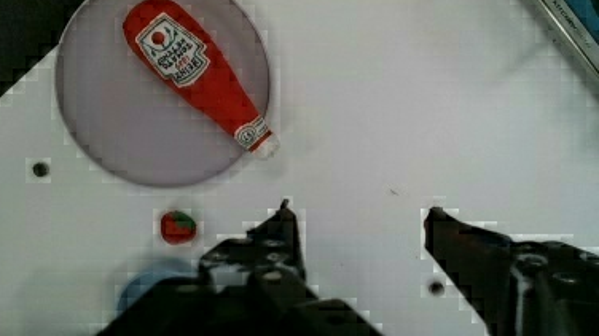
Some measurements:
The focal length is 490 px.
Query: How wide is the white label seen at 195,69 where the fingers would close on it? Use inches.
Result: 2.0 inches
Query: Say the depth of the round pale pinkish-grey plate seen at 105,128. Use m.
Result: 0.584 meters
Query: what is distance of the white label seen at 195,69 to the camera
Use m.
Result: 0.528 meters
